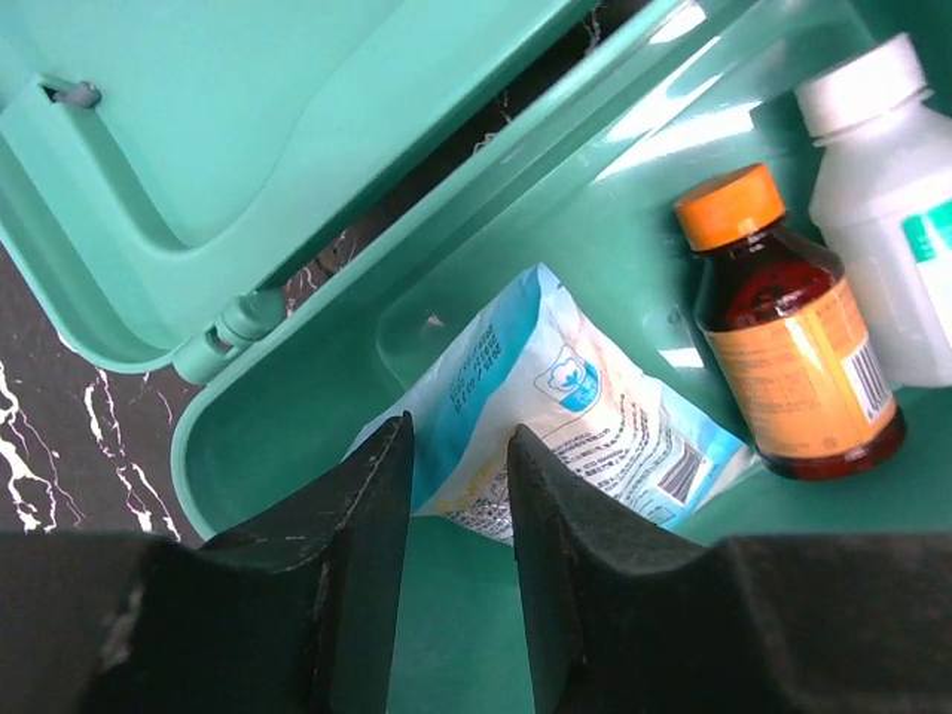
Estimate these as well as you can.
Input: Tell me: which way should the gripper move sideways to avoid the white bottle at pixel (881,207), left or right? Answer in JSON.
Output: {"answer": "left"}
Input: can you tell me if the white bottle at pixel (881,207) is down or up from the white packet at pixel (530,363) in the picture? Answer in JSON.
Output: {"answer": "up"}
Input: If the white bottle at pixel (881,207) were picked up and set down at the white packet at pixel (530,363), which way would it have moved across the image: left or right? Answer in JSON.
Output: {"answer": "left"}
